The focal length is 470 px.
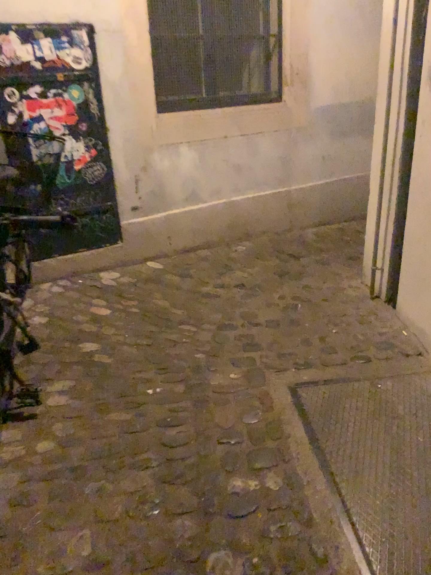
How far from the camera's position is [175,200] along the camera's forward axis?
3.25 meters

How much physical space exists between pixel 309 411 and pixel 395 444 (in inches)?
12.8

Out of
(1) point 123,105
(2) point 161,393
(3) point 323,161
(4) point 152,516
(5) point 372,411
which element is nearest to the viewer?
(4) point 152,516

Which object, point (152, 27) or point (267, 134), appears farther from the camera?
point (267, 134)

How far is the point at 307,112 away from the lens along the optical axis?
363 centimetres

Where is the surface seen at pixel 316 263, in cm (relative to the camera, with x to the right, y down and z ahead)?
(69, -12, 318)

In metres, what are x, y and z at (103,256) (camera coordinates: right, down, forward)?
(-0.72, -0.16, 3.08)

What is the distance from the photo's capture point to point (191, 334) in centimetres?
239

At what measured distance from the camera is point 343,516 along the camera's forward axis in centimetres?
141

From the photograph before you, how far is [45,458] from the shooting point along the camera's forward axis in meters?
1.66

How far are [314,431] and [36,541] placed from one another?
0.98 metres

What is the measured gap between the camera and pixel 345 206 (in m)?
4.18

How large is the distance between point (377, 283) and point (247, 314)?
2.34 ft

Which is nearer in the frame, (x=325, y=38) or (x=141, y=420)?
(x=141, y=420)

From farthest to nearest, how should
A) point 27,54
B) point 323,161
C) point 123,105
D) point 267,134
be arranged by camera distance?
point 323,161 → point 267,134 → point 123,105 → point 27,54

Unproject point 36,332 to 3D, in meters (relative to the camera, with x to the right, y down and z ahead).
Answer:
(-0.90, 0.26, 2.39)

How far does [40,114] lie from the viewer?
8.57 feet

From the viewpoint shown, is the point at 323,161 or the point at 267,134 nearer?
the point at 267,134

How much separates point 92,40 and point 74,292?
4.70 ft

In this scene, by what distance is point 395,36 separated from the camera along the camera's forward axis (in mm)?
2090

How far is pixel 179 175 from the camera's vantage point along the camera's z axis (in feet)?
10.6

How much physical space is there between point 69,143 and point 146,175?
0.53 m

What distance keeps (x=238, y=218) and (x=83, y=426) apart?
215cm
